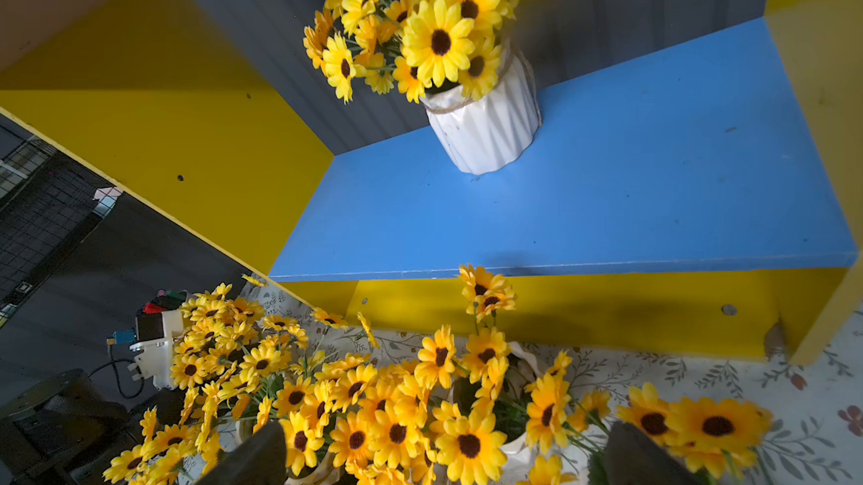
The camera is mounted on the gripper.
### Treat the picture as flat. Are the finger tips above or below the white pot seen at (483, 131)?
In the picture, the finger tips are below the white pot seen at (483, 131).

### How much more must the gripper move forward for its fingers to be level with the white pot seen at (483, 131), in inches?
Roughly 8.9 in.

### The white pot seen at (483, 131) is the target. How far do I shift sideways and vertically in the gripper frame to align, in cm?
It's 2.4 cm right and 5.0 cm up.

